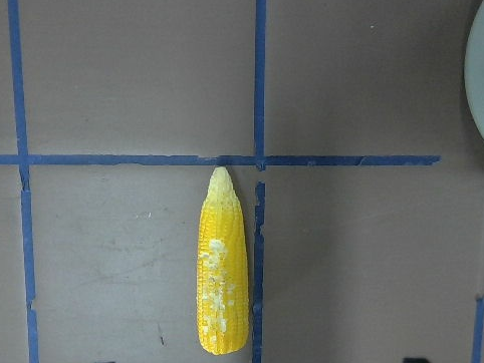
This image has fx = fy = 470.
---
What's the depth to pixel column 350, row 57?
47.1 centimetres, roughly.
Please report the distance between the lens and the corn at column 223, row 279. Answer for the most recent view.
44.2 centimetres.
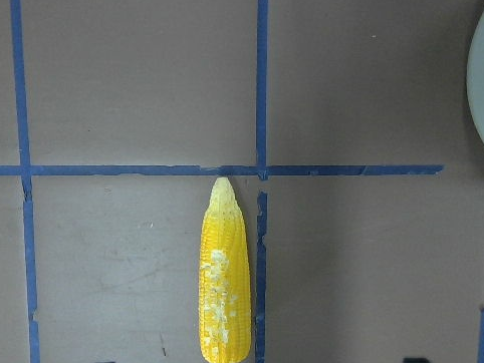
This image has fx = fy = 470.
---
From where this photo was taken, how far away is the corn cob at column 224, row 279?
Looks like 43.9 centimetres.
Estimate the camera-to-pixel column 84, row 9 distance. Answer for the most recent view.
The camera is 45.2 centimetres from pixel column 84, row 9.
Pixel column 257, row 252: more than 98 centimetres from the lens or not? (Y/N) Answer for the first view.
N.
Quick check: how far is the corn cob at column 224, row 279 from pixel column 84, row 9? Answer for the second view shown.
Estimated: 29.3 centimetres.
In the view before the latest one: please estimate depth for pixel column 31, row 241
Estimated at 47.0 centimetres.
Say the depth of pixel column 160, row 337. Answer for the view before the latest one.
Around 48.9 centimetres.
